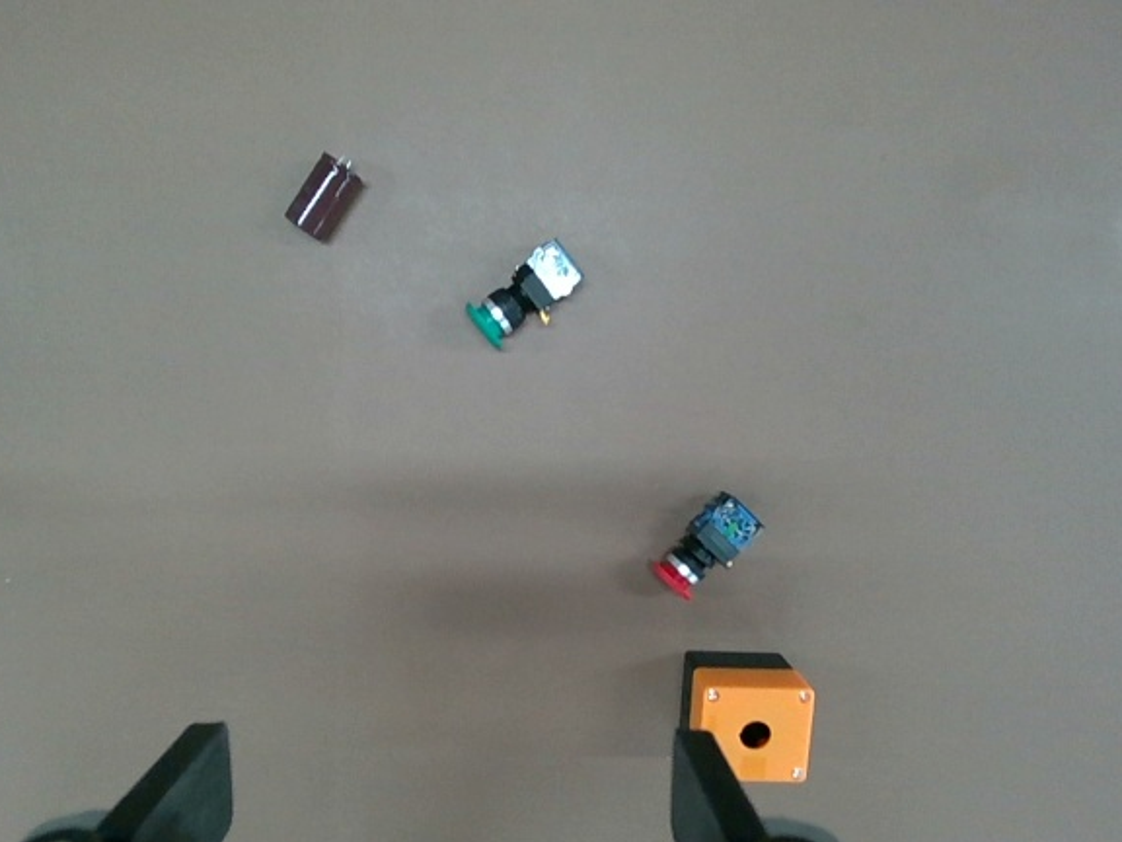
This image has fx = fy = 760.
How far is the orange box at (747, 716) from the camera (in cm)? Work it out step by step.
Physical span: about 9.0 cm
Edges: (745, 780), (750, 654)
Apparent span = sqrt((750 - 745)^2 + (780 - 654)^2) = 126 px
Depth = focal length * physical span / apparent span = 760 * 9.0 / 126 = 54.3 cm
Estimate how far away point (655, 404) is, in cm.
54.5
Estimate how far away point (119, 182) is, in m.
0.525
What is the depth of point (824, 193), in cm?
51.8
